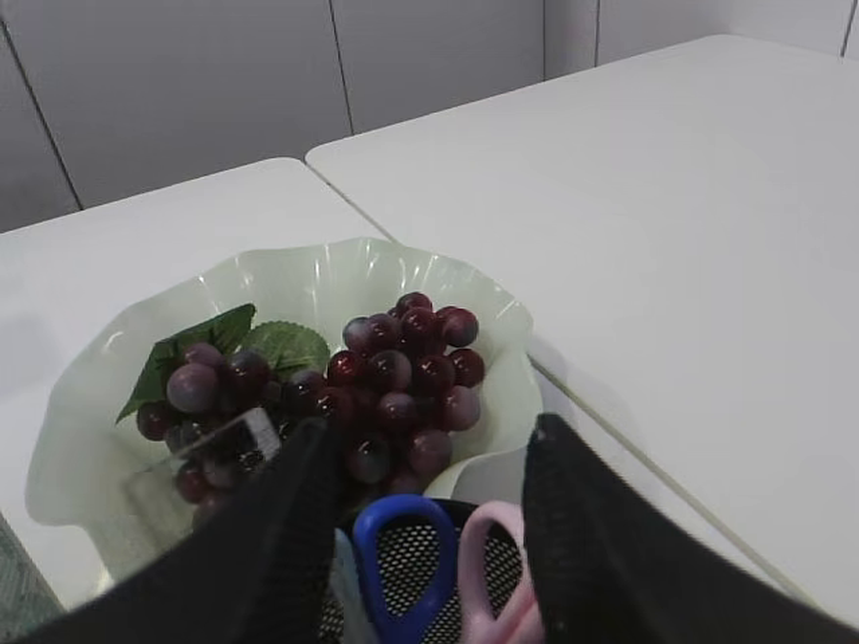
(1) am I lined up on the scissors near (443, 564) to within 0.03 m
Reply YES or NO.
Solution: NO
(2) How far from the camera would you say the scissors near (443, 564) is, in metres? Number only.
Solution: 0.164
